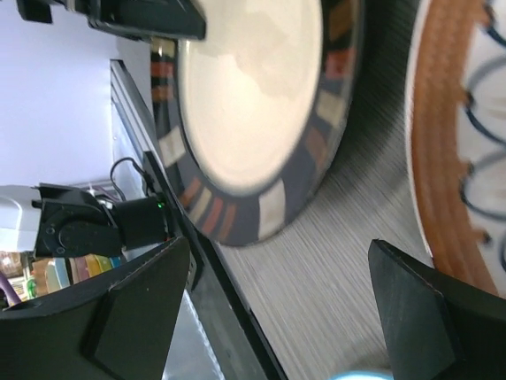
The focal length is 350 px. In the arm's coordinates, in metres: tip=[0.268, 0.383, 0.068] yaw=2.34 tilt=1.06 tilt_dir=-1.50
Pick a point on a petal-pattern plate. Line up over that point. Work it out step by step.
Petal-pattern plate: pixel (504, 151)
Where the gripper would land: (364, 221)
Gap right in the picture ~ 0.069 m
Gap up in the picture ~ 0.046 m
Picture right, in the arm's axes = (cos(yaw), sin(yaw)) = (cos(2.34), sin(2.34)) = (-0.696, 0.718)
Picture up, in the arm's axes = (-sin(yaw), cos(yaw)) = (-0.718, -0.696)
Move = gap right * picture right + gap up * picture up = 0.069 * (-0.696, 0.718) + 0.046 * (-0.718, -0.696) = (-0.081, 0.018) m
New position = tip + move = (0.268, 0.383) + (-0.081, 0.018) = (0.187, 0.401) m
Distance to move = sqrt((-0.081)**2 + 0.018**2) = 0.083 m
Already lined up (within 0.02 m)? 0.083 >= 0.02, so no
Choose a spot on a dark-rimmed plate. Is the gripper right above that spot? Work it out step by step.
Dark-rimmed plate: pixel (256, 97)
Where the gripper would land: (364, 221)
Gap right in the picture ~ -0.077 m
Gap up in the picture ~ 0.062 m
Picture right, in the arm's axes = (cos(yaw), sin(yaw)) = (cos(2.34), sin(2.34)) = (-0.696, 0.718)
Picture up, in the arm's axes = (-sin(yaw), cos(yaw)) = (-0.718, -0.696)
Move = gap right * picture right + gap up * picture up = -0.077 * (-0.696, 0.718) + 0.062 * (-0.718, -0.696) = (0.009, -0.098) m
New position = tip + move = (0.268, 0.383) + (0.009, -0.098) = (0.277, 0.285) m
Distance to move = sqrt(0.009**2 + (-0.098)**2) = 0.098 m
Lined up (within 0.02 m)? 0.098 >= 0.02, so no
